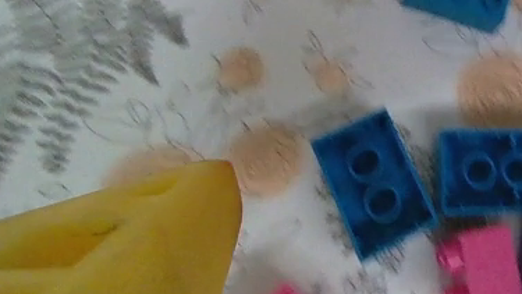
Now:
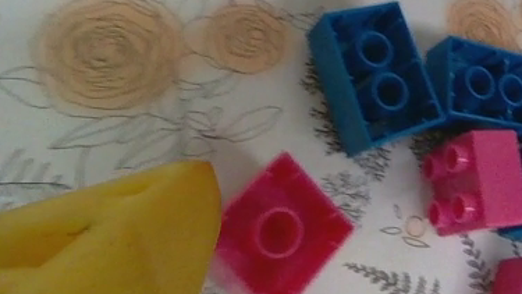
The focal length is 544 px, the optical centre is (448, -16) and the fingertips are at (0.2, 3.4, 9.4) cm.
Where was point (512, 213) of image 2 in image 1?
out of view
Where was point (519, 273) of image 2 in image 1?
out of view
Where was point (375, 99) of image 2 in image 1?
[368, 213]
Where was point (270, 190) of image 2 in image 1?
out of view
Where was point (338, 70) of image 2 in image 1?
[332, 189]
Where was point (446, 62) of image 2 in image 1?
[440, 158]
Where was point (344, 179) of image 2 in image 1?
[362, 277]
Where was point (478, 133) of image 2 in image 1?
[466, 235]
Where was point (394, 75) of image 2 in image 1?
[386, 186]
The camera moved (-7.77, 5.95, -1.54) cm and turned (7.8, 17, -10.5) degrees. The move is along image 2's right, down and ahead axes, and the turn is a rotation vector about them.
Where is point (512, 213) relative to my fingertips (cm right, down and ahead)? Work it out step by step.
Match in image 1: out of view, so can't triangulate
Estimated depth: about 18.1 cm
Right of the camera = (x - centre x) * depth / focal length = (512 - 448) * 18.1 / 544 = 2.1 cm
Down from the camera = (y - centre y) * depth / focal length = (213 - (-16)) * 18.1 / 544 = 7.6 cm
From the fingertips = (right, down, depth) - fingertips = (2.1, 7.6, 18.1) - (0.2, 3.4, 9.4) = (1.9, 4.2, 8.7) cm
Between the fingers? no
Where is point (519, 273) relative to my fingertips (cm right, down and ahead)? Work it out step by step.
Match in image 1: out of view, so can't triangulate
Estimated depth: about 18.9 cm
Right of the camera: about 2.5 cm
Down from the camera: about 10.2 cm
From the fingertips = (right, down, depth) - fingertips = (2.5, 10.2, 18.9) - (0.2, 3.4, 9.4) = (2.3, 6.8, 9.5) cm
Between the fingers? no
